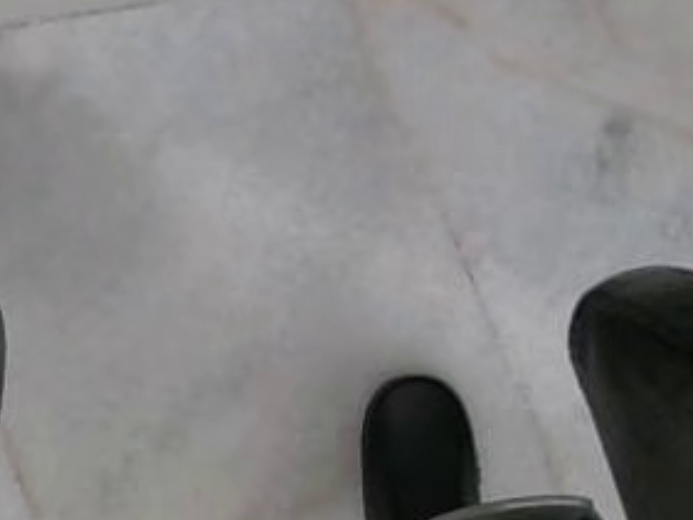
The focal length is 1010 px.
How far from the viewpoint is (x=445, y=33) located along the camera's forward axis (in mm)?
644

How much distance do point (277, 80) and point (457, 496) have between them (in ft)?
0.91

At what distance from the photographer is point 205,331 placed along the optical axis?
0.64 m

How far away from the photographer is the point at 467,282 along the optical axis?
0.64 meters

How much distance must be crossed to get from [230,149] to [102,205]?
3.56 inches

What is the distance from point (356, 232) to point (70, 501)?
0.25 metres

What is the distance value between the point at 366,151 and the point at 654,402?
55.9cm

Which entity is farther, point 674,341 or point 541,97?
point 541,97

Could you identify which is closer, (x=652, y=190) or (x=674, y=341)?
(x=674, y=341)

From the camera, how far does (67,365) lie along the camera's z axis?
636 mm

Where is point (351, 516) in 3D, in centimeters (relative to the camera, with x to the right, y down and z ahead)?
(0.3, 16.1, 63.5)

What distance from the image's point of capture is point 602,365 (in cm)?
9.9

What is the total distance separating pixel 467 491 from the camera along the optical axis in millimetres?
602

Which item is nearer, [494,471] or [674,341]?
[674,341]

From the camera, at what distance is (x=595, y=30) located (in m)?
0.65

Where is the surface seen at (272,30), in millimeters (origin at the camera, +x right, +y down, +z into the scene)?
(-47, -146, 643)

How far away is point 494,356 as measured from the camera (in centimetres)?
63.9

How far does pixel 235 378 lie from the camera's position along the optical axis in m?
0.64

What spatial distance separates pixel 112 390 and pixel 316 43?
25.8 centimetres

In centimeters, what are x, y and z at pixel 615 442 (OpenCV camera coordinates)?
(2.6, 1.8, 10.2)

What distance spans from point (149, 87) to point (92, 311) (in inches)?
5.88
